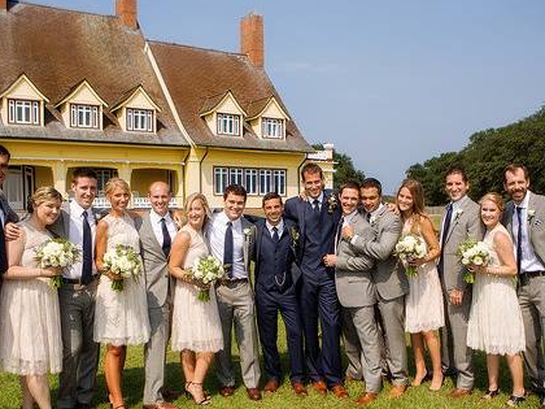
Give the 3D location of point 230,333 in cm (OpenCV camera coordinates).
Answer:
(-53, 160, 719)

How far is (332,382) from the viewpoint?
714 cm

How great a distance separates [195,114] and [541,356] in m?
32.5

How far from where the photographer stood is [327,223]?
7177 millimetres

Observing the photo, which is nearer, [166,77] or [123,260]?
[123,260]

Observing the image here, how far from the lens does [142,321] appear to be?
6251mm

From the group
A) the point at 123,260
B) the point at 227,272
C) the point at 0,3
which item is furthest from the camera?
the point at 0,3

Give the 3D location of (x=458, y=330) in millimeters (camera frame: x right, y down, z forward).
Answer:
(2268, 1537, 7142)

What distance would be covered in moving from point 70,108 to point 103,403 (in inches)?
1151

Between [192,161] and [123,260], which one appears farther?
[192,161]

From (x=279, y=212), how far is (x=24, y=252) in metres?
2.99

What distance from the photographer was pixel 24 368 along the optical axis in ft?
17.8

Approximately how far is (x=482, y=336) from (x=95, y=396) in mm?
4565

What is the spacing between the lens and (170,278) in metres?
6.87

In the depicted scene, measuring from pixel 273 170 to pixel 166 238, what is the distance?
33.8 metres

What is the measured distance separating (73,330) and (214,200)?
32.4 metres

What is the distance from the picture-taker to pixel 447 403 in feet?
21.7

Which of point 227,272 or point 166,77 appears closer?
point 227,272

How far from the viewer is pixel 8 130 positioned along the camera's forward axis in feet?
103

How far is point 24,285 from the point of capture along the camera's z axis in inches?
218

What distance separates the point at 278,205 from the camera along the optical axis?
709 cm

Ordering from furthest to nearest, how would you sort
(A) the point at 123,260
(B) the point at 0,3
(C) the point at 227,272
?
(B) the point at 0,3
(C) the point at 227,272
(A) the point at 123,260

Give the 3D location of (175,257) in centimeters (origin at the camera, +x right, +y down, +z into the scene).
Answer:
(-109, 60, 653)
